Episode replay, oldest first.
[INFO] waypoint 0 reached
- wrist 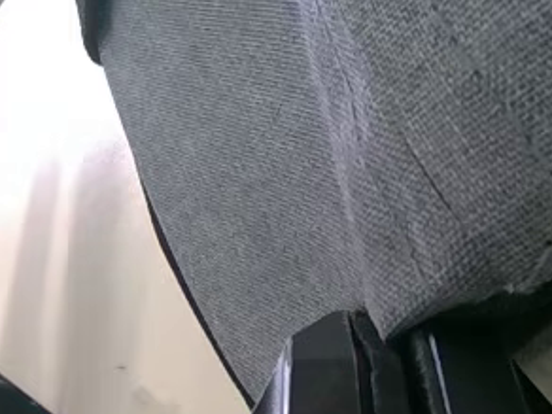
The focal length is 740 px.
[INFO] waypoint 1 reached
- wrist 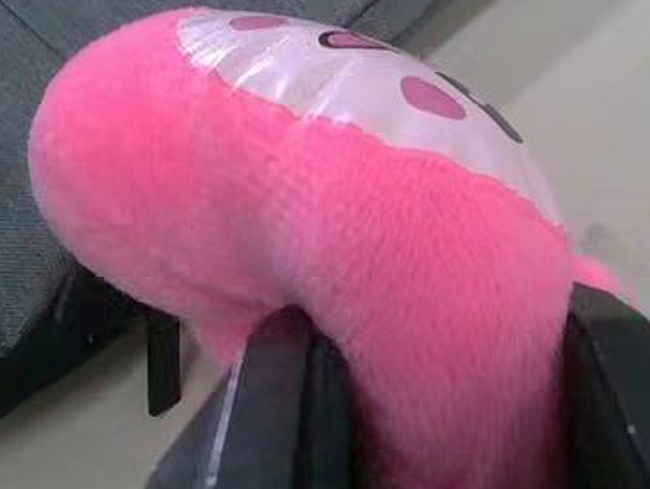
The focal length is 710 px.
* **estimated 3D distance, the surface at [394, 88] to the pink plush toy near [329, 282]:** 1.0 inches
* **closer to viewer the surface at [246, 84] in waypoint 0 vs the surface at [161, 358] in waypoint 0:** the surface at [246, 84] in waypoint 0
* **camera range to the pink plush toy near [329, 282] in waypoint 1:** 2.8 inches
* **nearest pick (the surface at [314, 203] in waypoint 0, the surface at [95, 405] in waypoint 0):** the surface at [314, 203] in waypoint 0
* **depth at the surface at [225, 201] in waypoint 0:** 5.7 inches
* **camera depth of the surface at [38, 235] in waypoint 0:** 16.3 inches
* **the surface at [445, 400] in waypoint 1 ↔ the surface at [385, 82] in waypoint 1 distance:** 1.5 inches
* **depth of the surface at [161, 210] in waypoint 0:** 6.9 inches
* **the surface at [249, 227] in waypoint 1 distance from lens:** 3.1 inches
